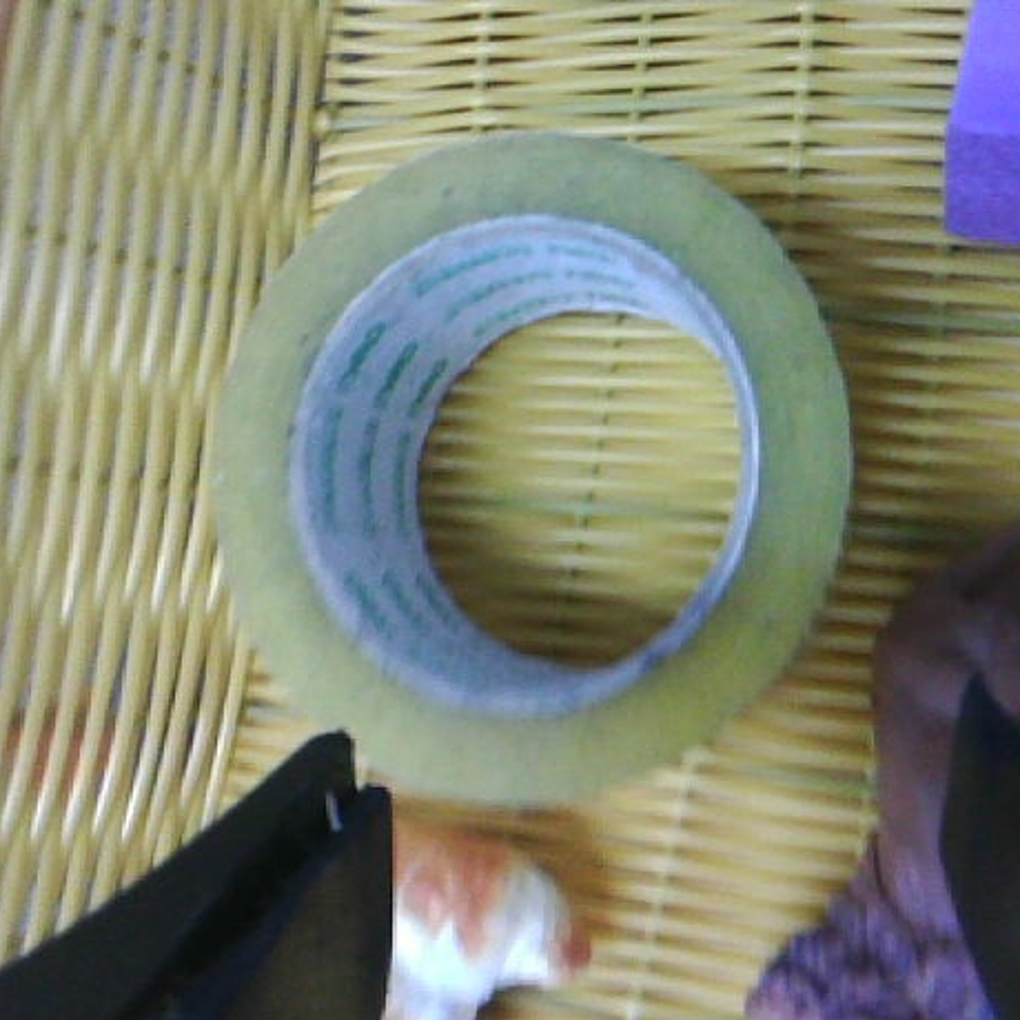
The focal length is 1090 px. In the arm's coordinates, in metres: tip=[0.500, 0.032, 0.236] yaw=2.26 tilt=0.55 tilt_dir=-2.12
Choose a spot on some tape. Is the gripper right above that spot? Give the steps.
Tape: at (508, 231)
Going straight down, the gripper lands at: (767, 747)
Error right in the picture ~ -0.036 m
Error up in the picture ~ 0.091 m
Picture right, in the arm's axes = (cos(yaw), sin(yaw)) = (cos(2.26), sin(2.26)) = (-0.636, 0.772)
Picture up, in the arm's axes = (-sin(yaw), cos(yaw)) = (-0.772, -0.636)
Move = error right * picture right + error up * picture up = -0.036 * (-0.636, 0.772) + 0.091 * (-0.772, -0.636) = (-0.047, -0.086) m
Goal = tip + move = (0.500, 0.032) + (-0.047, -0.086) = (0.453, -0.054) m
Distance to move = sqrt((-0.047)**2 + (-0.086)**2) = 0.098 m
Lined up (within 0.02 m)? 0.098 >= 0.02, so no
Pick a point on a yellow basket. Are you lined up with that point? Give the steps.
Yellow basket: at (180, 134)
Going straight down, the gripper lands at: (767, 747)
Error right in the picture ~ -0.114 m
Error up in the picture ~ 0.129 m
Picture right, in the arm's axes = (cos(yaw), sin(yaw)) = (cos(2.26), sin(2.26)) = (-0.636, 0.772)
Picture up, in the arm's axes = (-sin(yaw), cos(yaw)) = (-0.772, -0.636)
Move = error right * picture right + error up * picture up = -0.114 * (-0.636, 0.772) + 0.129 * (-0.772, -0.636) = (-0.027, -0.170) m
Goal = tip + move = (0.500, 0.032) + (-0.027, -0.170) = (0.473, -0.138) m
Distance to move = sqrt((-0.027)**2 + (-0.170)**2) = 0.172 m
Lined up (within 0.02 m)? 0.172 >= 0.02, so no
